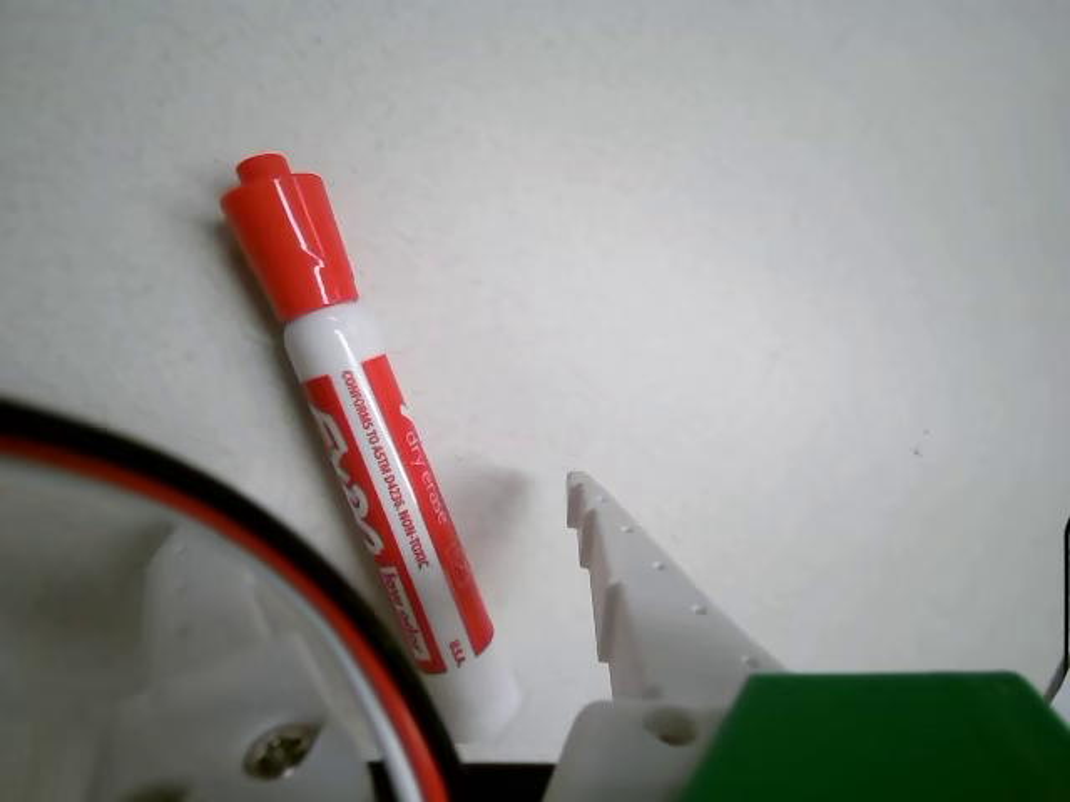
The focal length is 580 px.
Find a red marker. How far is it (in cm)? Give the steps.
Location: (370, 455)
Edges: (255, 156), (499, 731)
Size in the image = sqrt((499 - 255)^2 + (731 - 156)^2) = 625 px
Physical size: about 15.0 cm
Distance = focal length * physical size / size in the image = 580 * 15.0 / 625 = 13.9 cm
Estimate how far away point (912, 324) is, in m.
0.212
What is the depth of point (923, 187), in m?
0.213
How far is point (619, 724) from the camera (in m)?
0.068
